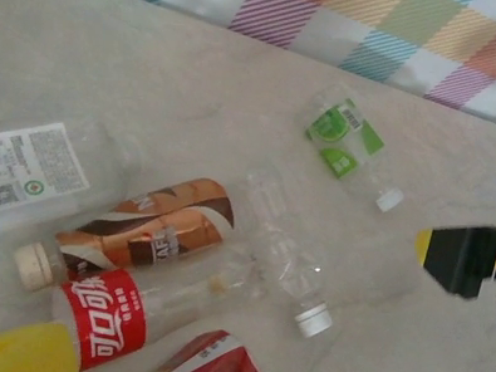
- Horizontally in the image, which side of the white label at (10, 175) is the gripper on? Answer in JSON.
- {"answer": "right"}
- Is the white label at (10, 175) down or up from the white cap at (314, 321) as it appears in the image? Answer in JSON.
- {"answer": "up"}
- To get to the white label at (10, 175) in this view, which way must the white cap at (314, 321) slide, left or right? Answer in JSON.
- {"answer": "left"}
